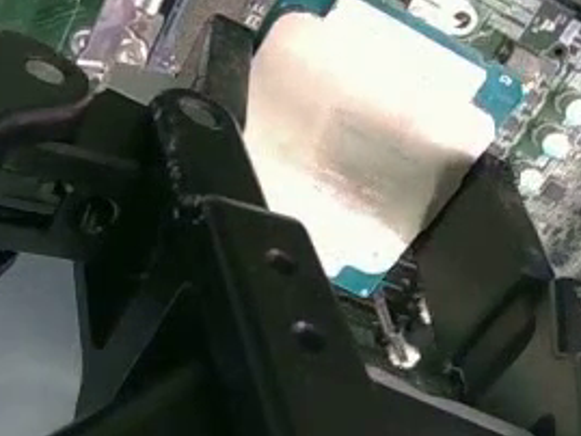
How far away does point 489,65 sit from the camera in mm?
140

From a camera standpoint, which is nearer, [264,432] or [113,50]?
[264,432]

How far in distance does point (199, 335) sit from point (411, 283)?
21.0cm

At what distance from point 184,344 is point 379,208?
7.0 cm

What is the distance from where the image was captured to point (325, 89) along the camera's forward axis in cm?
14.0

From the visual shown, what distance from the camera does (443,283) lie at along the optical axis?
14.5cm

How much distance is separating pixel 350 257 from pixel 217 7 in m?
0.112

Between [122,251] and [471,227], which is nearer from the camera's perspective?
[122,251]

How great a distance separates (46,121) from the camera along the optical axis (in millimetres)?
98

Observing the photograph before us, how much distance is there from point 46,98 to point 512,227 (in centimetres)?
7.3

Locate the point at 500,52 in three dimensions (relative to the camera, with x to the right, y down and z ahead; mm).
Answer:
(63, -50, 255)

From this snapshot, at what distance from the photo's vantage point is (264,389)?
0.071 metres

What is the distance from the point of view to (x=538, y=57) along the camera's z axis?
0.255m

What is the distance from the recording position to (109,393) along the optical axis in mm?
98

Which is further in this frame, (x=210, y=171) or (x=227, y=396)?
(x=210, y=171)

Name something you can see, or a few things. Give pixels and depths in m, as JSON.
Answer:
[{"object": "cpu", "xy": [366, 124], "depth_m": 0.144}]

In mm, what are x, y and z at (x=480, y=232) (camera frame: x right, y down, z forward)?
(31, 2, 141)

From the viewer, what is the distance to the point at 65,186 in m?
0.105
